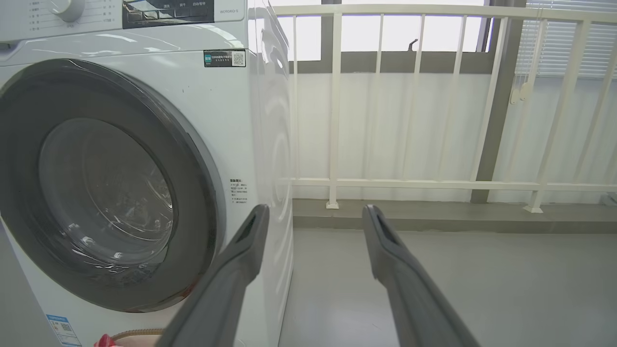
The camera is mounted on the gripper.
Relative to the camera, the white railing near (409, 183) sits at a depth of one thousand two hundred sixty-nine millimetres.
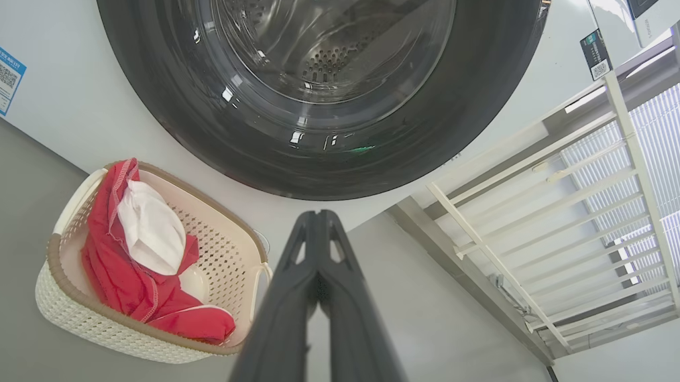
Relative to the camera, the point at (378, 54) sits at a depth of four hundred nineteen millimetres.
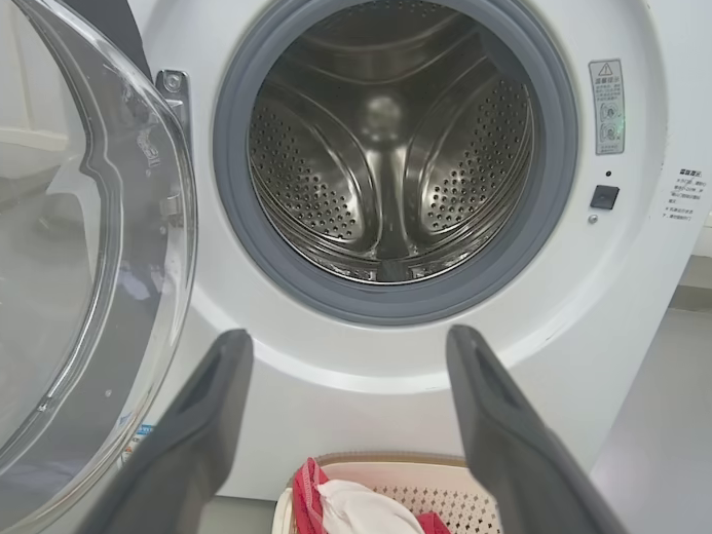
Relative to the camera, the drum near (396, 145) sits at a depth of seven hundred eighty-two millimetres.
